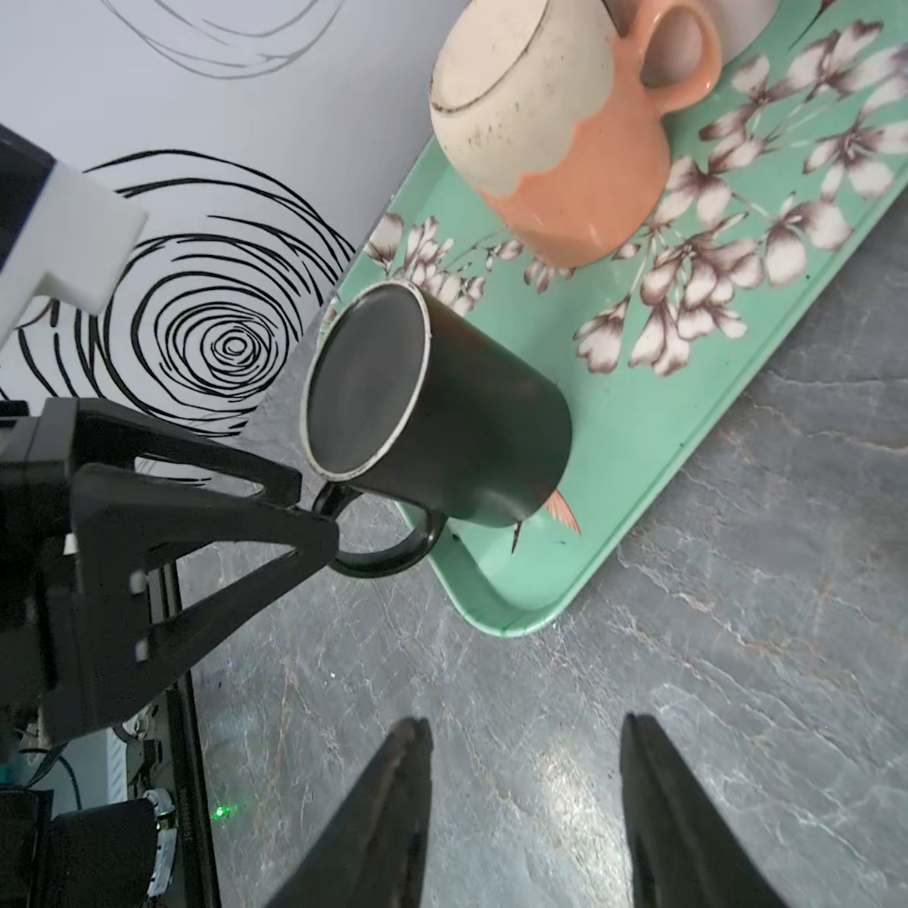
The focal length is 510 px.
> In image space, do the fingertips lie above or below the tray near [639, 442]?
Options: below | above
below
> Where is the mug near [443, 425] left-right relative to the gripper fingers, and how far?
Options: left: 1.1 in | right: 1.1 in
left: 1.1 in
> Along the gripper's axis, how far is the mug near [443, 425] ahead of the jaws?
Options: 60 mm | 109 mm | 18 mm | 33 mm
109 mm
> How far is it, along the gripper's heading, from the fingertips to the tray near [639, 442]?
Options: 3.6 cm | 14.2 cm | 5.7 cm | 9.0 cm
14.2 cm
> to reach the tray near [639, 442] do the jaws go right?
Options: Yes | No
Yes
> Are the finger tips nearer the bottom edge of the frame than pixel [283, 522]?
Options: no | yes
yes
